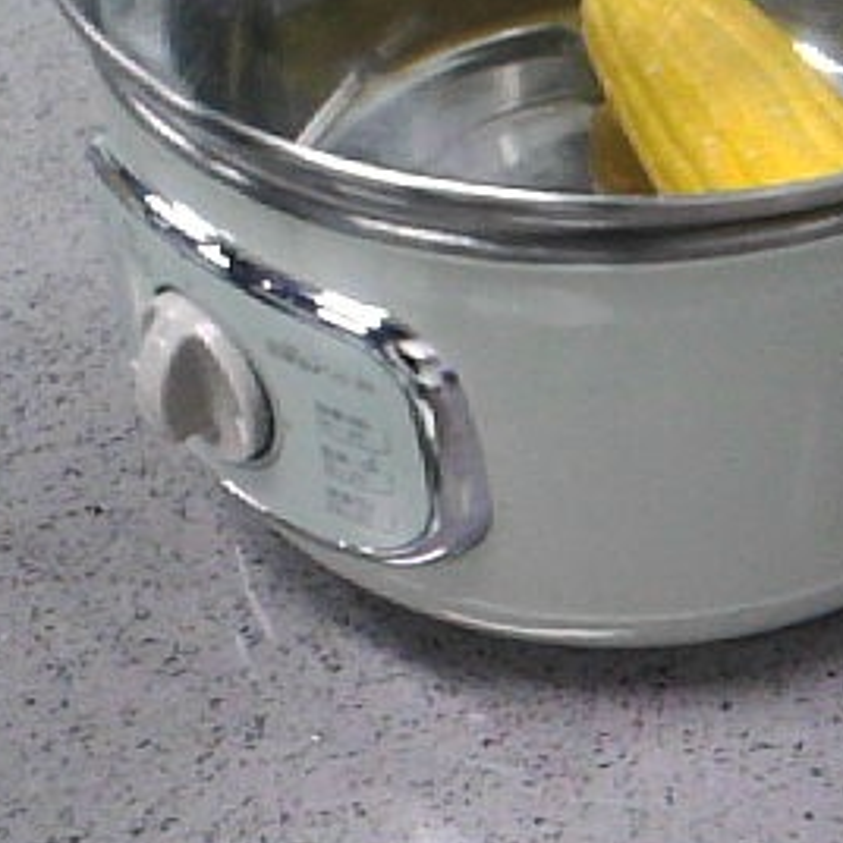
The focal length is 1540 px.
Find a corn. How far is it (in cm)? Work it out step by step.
Pixel: (721, 105)
Edge pixels: (635, 153), (769, 20)
Apparent span = sqrt((769 - 635)^2 + (153 - 20)^2) = 189 px
Actual span ≈ 4.9 cm
Distance from the camera = focal length * actual span / apparent span = 1540 * 4.9 / 189 = 39.9 cm
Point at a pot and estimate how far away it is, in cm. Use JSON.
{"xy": [558, 410], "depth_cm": 29.4}
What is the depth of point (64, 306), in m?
0.476
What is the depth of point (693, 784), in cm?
35.5
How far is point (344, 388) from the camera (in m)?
0.302
